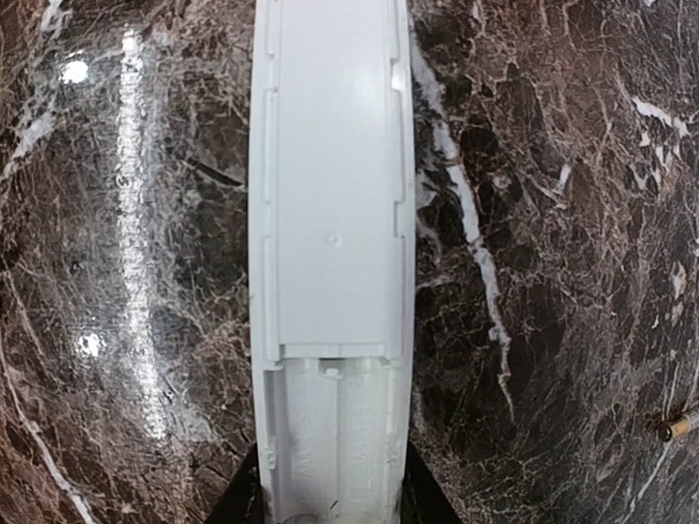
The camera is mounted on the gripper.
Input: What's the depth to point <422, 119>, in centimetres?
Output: 11.5
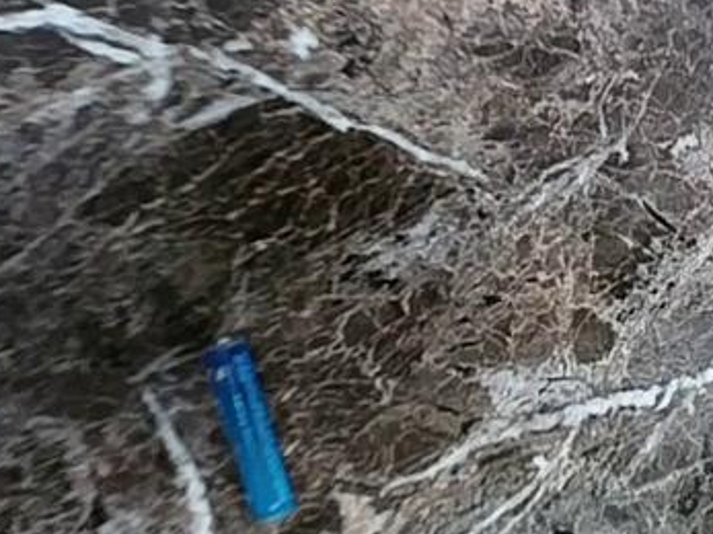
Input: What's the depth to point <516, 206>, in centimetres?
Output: 19.8
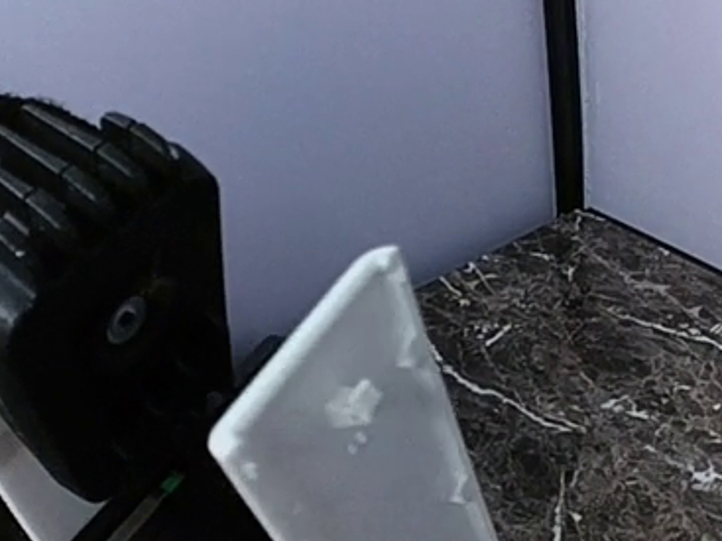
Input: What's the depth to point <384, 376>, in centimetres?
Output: 7.1
